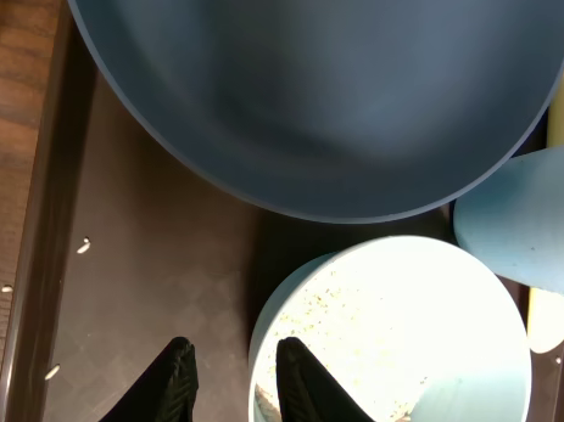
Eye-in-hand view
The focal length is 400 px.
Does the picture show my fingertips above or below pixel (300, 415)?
The fingertips appear above pixel (300, 415) in the picture.
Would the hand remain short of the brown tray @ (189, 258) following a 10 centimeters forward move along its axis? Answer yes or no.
no
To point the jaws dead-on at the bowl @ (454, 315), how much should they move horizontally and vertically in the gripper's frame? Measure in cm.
The alignment correction needed for the bowl @ (454, 315) in the gripper's frame is 10.1 centimeters to the right and 4.5 centimeters down.
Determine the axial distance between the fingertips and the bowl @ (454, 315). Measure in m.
The bowl @ (454, 315): 0.069 meters.
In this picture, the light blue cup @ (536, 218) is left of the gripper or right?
My answer: right.
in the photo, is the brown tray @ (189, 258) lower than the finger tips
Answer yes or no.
No.
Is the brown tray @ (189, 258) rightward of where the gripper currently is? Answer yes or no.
no
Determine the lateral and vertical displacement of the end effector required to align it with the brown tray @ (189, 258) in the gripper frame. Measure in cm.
You'd move 1.9 centimeters to the left and 2.4 centimeters down.
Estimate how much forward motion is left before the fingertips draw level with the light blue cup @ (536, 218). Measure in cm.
6.6 centimeters in the pointing direction.
